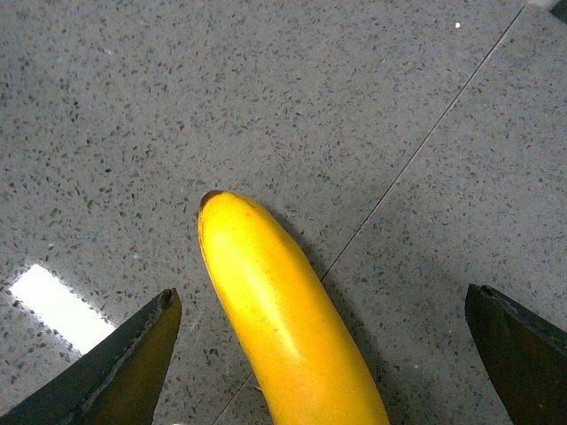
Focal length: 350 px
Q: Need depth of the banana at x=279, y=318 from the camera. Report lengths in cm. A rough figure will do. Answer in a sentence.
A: The estimated depth of the banana at x=279, y=318 from the camera is 12 cm.
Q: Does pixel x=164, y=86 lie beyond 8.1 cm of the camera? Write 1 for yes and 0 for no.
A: 1
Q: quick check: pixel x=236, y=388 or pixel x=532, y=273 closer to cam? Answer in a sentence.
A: In this photo, of pixel x=236, y=388 and pixel x=532, y=273, the one closer to the camera is pixel x=236, y=388.
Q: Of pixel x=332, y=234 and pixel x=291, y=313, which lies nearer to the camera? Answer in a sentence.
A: In the depth comparison of pixel x=332, y=234 and pixel x=291, y=313, the closer one is pixel x=291, y=313.
